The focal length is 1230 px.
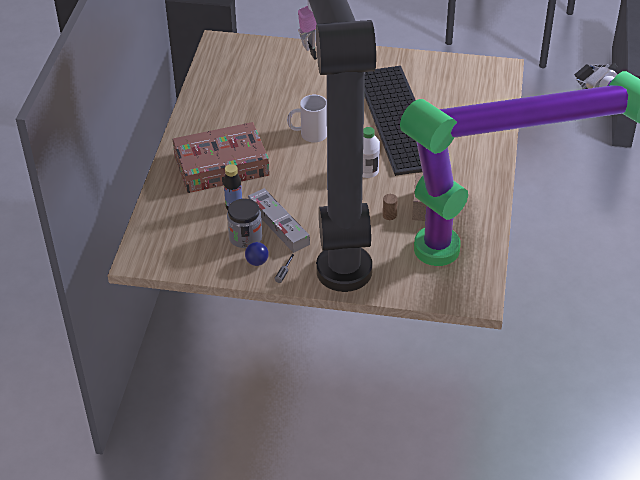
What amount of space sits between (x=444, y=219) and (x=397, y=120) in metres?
0.522

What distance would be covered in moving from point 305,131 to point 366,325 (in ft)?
2.618

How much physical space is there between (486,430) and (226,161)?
110.1 cm

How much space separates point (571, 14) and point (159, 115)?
2.029 meters

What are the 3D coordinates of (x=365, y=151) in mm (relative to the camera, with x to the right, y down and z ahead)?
(115, -223, 3099)

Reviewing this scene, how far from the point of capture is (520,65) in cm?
348.8

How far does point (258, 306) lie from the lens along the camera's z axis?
3.854m

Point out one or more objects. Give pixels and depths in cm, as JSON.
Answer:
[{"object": "cylinder", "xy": [390, 206], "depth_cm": 301.7}, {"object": "ball", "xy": [256, 254], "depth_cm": 290.5}]

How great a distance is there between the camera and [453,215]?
9.319ft

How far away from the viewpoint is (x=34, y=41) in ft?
15.914

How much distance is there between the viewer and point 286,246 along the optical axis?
9.810ft

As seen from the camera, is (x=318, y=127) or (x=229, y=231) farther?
(x=318, y=127)

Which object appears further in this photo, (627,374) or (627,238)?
(627,238)

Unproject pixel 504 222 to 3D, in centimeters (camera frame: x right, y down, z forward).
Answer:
(45.6, -4.3, 304.1)

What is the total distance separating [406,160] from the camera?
3.182 m

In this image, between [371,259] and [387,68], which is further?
[387,68]

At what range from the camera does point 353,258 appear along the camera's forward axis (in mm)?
2846

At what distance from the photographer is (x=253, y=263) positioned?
2917mm
